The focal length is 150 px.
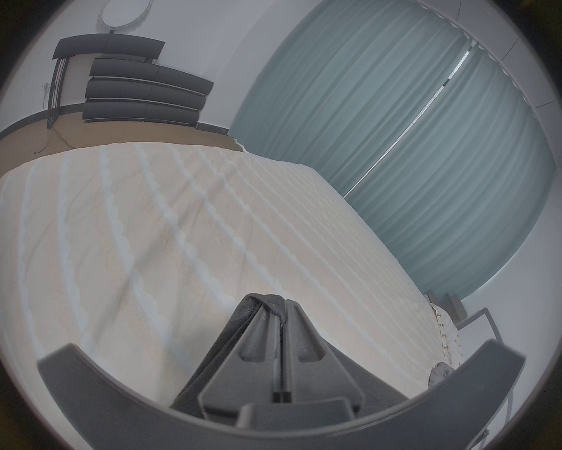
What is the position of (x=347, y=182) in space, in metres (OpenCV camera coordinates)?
(0.589, -0.364, 1.240)

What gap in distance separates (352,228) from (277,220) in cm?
45.8

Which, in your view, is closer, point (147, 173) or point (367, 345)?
point (147, 173)

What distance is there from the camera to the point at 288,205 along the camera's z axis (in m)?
0.42

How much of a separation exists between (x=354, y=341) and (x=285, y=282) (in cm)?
18.2

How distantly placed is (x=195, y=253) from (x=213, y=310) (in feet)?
0.25

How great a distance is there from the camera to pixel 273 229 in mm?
312

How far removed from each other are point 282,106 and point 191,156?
4.874 ft

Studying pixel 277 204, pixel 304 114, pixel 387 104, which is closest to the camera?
pixel 277 204

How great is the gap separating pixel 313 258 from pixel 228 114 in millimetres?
2026

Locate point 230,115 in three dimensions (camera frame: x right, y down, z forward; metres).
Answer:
(-0.618, -1.364, 1.599)

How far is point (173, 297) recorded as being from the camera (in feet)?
0.43

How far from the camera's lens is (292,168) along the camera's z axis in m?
0.74

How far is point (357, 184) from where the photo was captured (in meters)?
1.20

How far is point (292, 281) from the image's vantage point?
246 millimetres

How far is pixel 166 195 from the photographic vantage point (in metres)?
0.20

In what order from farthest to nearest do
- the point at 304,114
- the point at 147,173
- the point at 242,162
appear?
the point at 304,114 → the point at 242,162 → the point at 147,173

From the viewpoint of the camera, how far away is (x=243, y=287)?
0.623 ft

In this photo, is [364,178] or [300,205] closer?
[300,205]

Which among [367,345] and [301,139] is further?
[301,139]

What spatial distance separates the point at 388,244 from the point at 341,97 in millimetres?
1373

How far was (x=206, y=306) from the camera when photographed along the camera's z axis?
0.15 metres

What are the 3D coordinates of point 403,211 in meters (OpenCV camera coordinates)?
(1.032, -0.105, 1.048)
